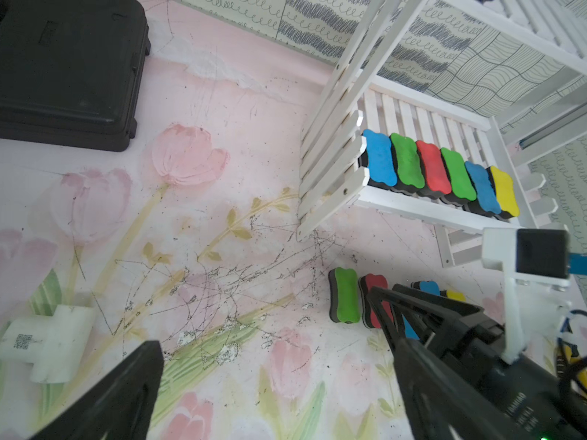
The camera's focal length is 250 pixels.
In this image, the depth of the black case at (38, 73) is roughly two hundred sixty-six millimetres.
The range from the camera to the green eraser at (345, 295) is three hundred fifty-five millimetres.
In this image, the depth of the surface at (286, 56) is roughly five hundred thirty-eight millimetres.
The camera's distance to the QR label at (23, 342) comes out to two hundred five millimetres.
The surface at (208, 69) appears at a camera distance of four hundred forty-five millimetres.
